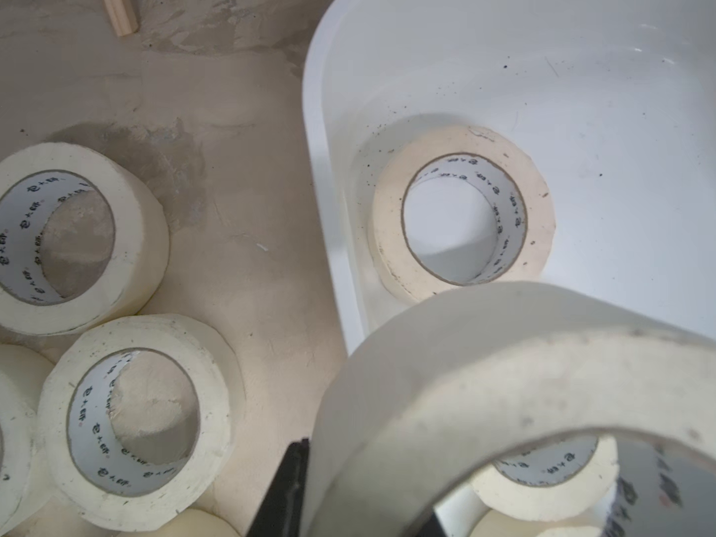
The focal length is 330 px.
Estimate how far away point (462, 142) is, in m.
0.219
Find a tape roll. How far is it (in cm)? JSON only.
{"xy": [50, 172], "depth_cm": 21.2}
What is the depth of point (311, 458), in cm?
7.3
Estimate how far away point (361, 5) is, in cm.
17.1
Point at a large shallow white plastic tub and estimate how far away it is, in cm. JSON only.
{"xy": [663, 91], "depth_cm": 25.3}
